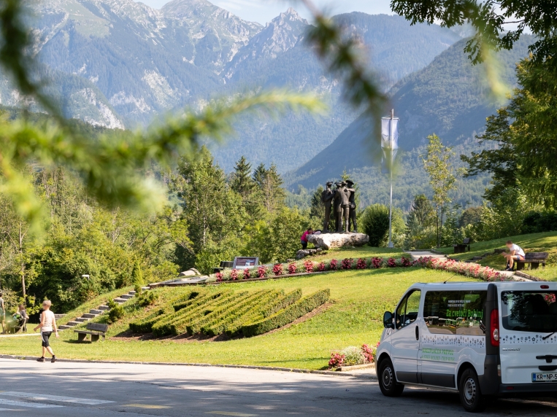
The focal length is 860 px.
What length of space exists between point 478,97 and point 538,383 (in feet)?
43.7

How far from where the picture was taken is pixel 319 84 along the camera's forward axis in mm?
1092

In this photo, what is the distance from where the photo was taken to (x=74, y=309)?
48.0 metres

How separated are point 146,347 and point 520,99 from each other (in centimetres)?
2847

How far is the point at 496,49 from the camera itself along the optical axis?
1272 mm

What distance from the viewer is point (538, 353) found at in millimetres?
13793

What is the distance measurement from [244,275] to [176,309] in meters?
5.95

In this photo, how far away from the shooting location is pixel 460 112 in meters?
3.43

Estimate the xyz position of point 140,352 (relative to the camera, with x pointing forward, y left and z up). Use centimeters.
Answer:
(2823, 458, -478)

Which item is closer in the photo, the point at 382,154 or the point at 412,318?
the point at 382,154

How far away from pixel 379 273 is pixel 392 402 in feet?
72.4

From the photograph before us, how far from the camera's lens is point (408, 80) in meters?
1.26

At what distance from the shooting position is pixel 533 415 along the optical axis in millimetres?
13761

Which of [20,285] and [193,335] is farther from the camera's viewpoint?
[20,285]

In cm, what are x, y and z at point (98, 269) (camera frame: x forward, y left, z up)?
(5352, 1134, -383)

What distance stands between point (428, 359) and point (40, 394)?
301 inches

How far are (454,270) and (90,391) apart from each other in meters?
20.7

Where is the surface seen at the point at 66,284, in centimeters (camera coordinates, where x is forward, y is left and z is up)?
(5359, 1334, -481)

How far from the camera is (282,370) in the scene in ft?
68.4

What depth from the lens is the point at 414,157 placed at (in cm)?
121

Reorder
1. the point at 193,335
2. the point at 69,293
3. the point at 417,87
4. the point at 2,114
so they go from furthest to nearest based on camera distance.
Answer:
the point at 69,293 → the point at 193,335 → the point at 417,87 → the point at 2,114

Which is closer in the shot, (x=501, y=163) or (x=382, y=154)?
(x=382, y=154)

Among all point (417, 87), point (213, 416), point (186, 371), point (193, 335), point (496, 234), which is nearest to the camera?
point (417, 87)
